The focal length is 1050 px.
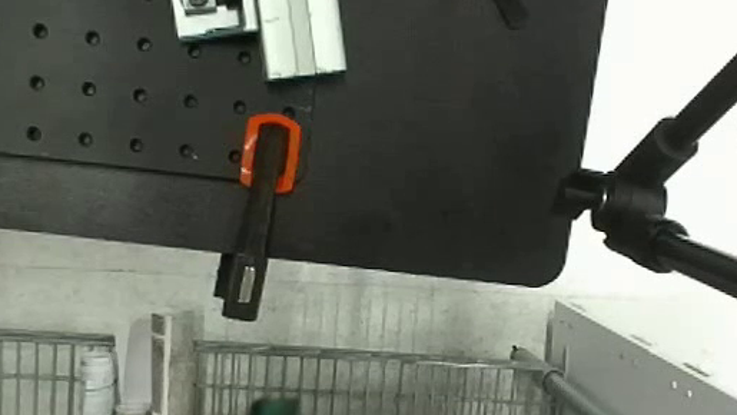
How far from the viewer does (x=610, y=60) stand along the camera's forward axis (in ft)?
4.494

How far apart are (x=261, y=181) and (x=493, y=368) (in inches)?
32.29

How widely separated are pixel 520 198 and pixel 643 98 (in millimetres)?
847

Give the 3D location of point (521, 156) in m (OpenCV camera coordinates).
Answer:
(0.085, -0.027, 0.585)

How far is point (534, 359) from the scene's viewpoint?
1.330 metres

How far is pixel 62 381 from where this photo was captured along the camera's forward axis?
1236 mm

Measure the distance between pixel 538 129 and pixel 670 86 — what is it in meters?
0.859

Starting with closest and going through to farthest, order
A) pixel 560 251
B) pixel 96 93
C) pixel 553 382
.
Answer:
pixel 96 93 < pixel 560 251 < pixel 553 382

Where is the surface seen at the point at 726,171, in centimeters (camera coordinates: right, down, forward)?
(47.7, -4.8, 139.7)

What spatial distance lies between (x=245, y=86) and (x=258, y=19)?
47 millimetres

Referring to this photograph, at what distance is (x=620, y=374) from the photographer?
1.092 m

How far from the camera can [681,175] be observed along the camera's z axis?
4.559ft

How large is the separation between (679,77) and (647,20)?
0.278ft

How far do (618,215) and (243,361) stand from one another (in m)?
0.794

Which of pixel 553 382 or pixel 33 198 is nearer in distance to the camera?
pixel 33 198

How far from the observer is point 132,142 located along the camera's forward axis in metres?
0.551

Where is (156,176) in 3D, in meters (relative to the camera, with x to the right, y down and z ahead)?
(-0.110, -0.015, 0.558)

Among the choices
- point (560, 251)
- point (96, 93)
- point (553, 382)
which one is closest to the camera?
point (96, 93)

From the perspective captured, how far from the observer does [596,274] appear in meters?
1.383

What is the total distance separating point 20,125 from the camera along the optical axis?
54.1cm

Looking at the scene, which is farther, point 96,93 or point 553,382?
point 553,382

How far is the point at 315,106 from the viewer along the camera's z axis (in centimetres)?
56.7

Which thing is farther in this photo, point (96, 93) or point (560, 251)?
point (560, 251)
